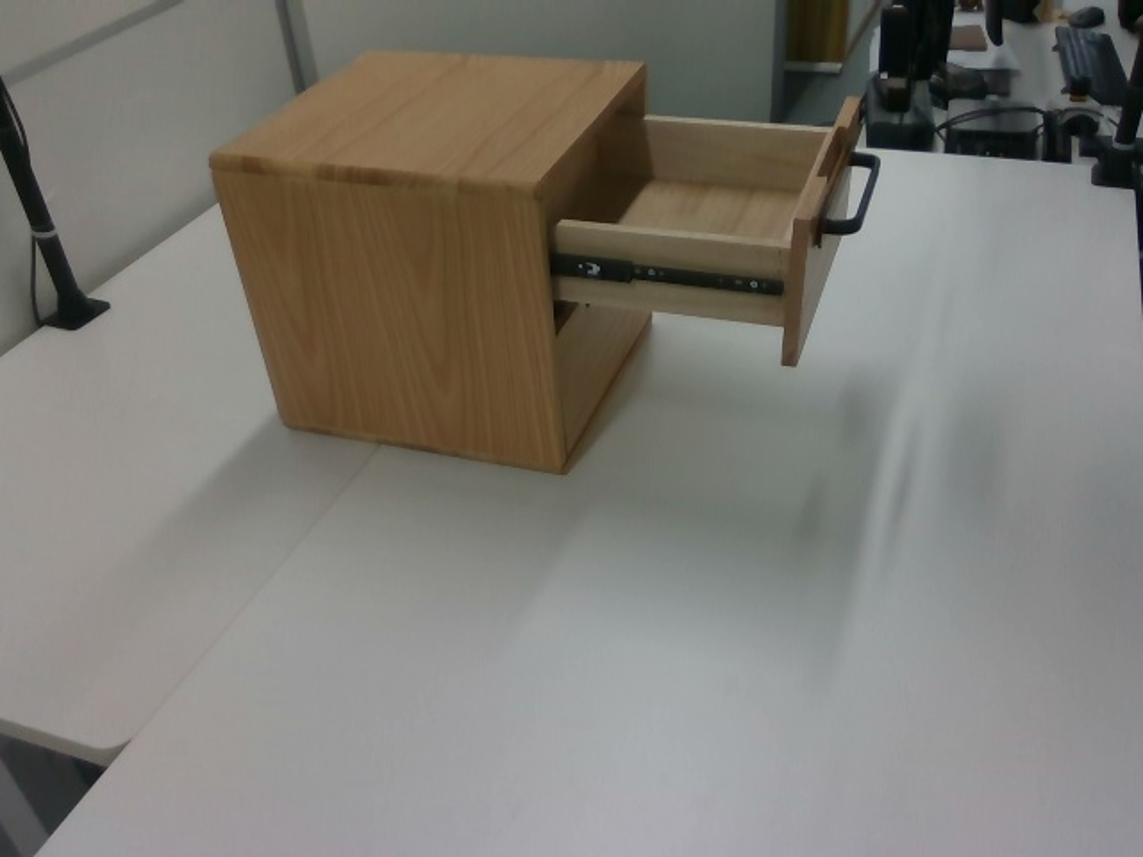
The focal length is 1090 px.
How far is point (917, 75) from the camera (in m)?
1.12
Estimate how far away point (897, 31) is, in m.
0.99
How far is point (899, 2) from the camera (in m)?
1.01
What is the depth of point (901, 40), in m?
0.99
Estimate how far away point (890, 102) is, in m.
1.05
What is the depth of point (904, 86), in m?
1.04
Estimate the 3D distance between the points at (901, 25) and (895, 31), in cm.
0.7
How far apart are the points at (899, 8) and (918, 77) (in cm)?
13.9
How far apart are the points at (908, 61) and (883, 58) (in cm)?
2.3
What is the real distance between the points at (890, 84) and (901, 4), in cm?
7.2
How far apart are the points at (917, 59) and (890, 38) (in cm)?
12.5
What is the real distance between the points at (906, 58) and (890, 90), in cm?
4.4
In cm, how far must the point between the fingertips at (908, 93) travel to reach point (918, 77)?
4.1
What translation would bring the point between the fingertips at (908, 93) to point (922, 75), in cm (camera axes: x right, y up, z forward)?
2.2, 2.6, 2.4
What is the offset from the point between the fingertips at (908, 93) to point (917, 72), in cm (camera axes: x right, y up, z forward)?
1.7, 2.9, 2.4
